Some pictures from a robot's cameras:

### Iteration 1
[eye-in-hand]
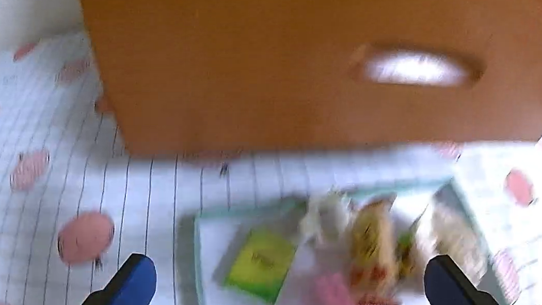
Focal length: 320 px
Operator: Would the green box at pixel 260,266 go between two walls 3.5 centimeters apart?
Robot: no

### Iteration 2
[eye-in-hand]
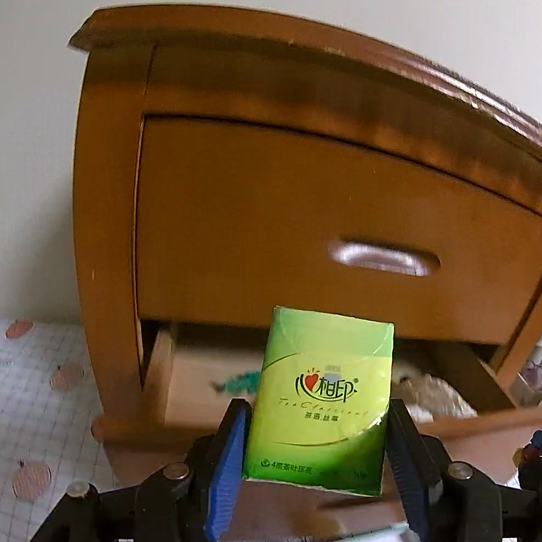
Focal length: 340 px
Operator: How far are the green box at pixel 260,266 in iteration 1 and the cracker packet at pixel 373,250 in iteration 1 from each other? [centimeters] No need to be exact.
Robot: about 10 centimeters
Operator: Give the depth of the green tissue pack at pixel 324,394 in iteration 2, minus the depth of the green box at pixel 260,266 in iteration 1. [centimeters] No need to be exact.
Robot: -15 centimeters
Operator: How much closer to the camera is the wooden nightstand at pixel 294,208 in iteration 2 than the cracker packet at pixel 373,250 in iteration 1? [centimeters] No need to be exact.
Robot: 4 centimeters
